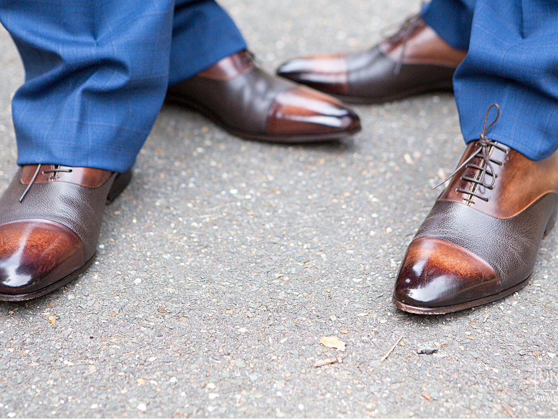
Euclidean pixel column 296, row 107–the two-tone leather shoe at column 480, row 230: 12 inches
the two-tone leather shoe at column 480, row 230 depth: 35 inches
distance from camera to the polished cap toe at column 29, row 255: 34 inches
